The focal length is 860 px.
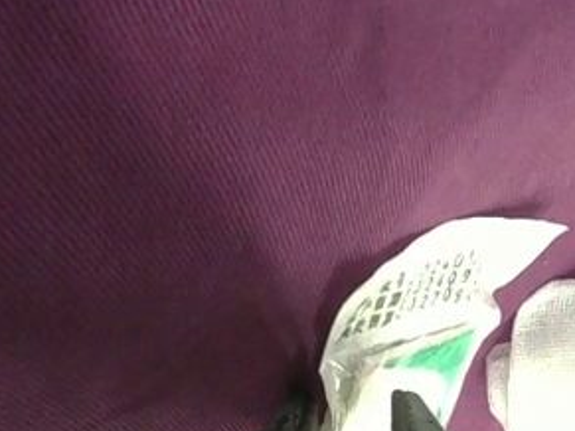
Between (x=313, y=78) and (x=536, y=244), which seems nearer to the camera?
(x=313, y=78)

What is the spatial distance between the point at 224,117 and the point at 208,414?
0.05 metres

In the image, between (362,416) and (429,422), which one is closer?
(429,422)

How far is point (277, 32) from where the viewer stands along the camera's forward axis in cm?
8.7

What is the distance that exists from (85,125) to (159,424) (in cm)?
5.2

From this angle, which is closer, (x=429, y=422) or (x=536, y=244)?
(x=429, y=422)

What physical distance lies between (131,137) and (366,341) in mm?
70

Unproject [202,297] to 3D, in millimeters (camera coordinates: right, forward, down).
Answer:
(-10, 105, 10)

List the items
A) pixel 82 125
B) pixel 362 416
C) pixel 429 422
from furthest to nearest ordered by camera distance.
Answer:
pixel 362 416 > pixel 429 422 > pixel 82 125

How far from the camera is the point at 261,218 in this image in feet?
0.34

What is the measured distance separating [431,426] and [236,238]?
4.1cm

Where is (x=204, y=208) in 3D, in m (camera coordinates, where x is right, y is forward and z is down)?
(-0.009, 0.095, -0.001)

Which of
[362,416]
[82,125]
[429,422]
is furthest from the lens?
[362,416]

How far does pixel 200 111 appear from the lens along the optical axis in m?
0.09

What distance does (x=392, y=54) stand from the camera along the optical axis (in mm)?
101

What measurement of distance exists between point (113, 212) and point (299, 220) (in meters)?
0.03

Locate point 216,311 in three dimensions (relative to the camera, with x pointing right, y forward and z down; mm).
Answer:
(-9, 108, 12)

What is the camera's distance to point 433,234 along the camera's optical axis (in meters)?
0.14

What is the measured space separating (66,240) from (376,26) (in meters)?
0.04

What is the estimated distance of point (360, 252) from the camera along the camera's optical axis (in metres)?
0.12

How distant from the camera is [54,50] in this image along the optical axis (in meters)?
0.07

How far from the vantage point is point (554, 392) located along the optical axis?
19.1cm

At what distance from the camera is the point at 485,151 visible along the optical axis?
130mm
